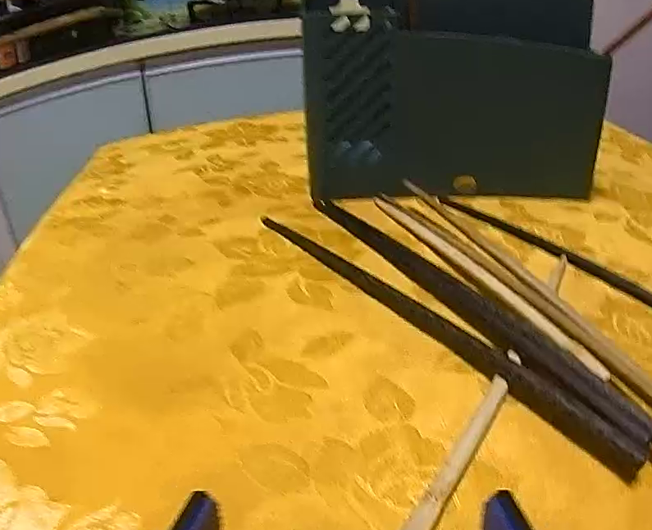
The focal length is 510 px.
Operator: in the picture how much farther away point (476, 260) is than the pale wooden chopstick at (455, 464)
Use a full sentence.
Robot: Along the optical axis, point (476, 260) lies beyond the pale wooden chopstick at (455, 464) by 10.8 cm.
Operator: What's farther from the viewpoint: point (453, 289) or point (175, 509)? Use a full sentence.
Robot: Of point (453, 289) and point (175, 509), the more remote from the camera is point (453, 289).
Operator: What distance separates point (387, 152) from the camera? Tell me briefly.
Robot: Point (387, 152) is at a depth of 32.5 cm.
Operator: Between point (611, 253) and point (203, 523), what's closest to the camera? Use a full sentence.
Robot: For point (611, 253) versus point (203, 523), closer to the camera is point (203, 523).
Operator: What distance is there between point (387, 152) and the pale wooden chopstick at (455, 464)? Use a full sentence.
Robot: The 3D distance between point (387, 152) and the pale wooden chopstick at (455, 464) comes to 22.6 cm.
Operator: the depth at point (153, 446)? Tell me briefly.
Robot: By my estimate, point (153, 446) is 16.1 cm from the camera.
